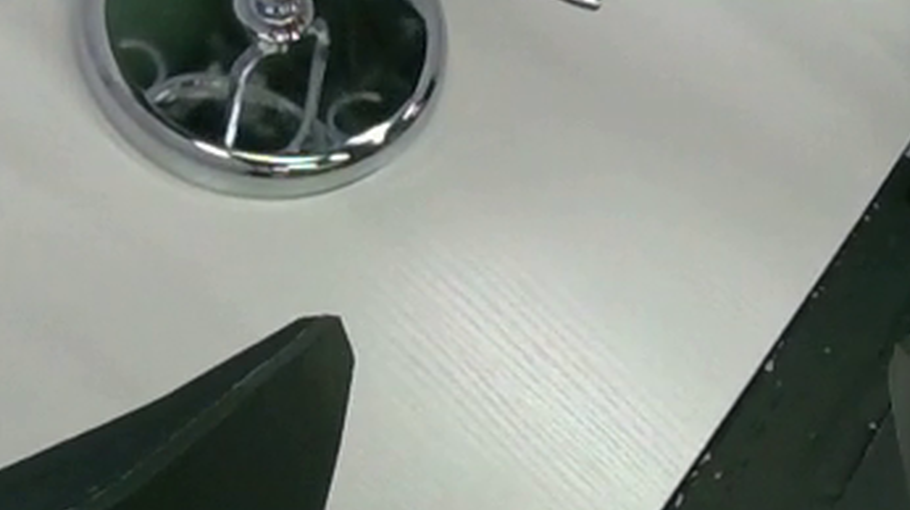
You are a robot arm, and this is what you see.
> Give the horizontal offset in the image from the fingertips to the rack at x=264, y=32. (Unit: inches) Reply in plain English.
Measured left/right from the fingertips, the rack at x=264, y=32 sits 5.5 inches left.
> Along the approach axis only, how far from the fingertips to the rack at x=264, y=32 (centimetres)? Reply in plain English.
Along the gripper's pointing direction, the rack at x=264, y=32 lies ahead of the fingertips by 23.9 centimetres.
